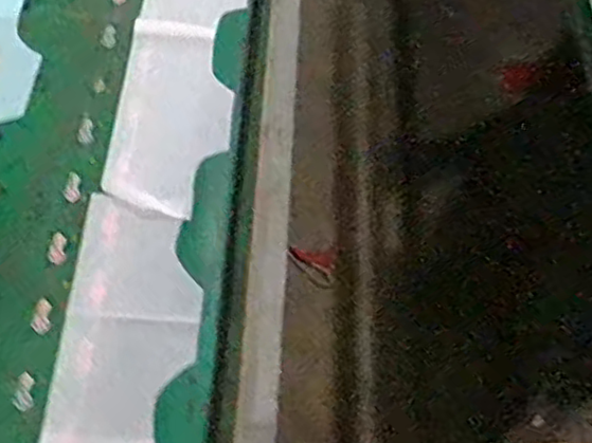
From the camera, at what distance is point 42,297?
72.6 cm

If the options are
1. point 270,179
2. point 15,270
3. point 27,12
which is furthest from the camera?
point 27,12

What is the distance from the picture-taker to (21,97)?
84.5 cm

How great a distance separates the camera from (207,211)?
2.577 feet

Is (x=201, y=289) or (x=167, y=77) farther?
(x=167, y=77)

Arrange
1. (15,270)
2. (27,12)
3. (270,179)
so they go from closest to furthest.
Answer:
(15,270)
(270,179)
(27,12)

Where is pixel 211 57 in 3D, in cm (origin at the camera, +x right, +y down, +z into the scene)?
(-11.0, -21.2, 89.8)

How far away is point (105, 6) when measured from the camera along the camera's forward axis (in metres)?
0.927

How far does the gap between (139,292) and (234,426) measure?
0.551ft

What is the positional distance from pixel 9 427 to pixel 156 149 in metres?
0.338

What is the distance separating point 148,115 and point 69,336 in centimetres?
28.4

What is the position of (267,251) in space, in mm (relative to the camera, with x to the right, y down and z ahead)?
(-32, 33, 787)

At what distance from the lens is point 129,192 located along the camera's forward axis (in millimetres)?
792

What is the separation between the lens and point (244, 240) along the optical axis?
77.8 cm

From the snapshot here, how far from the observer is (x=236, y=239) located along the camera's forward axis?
0.778 metres

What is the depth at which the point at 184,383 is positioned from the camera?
0.701 meters

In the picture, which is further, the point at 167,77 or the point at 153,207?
the point at 167,77

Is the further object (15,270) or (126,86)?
(126,86)

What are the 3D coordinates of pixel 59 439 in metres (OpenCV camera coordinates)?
(-0.219, 0.202, 0.655)

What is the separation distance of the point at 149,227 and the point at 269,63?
0.899 ft

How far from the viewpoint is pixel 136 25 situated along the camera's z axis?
914mm

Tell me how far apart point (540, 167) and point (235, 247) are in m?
0.419

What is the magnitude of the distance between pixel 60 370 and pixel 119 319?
0.073 metres
